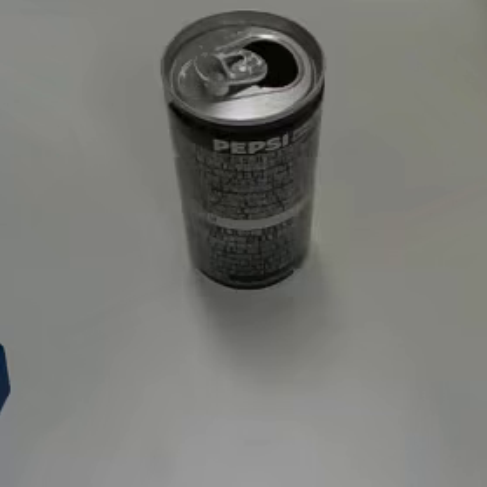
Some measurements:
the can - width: 4.7 cm
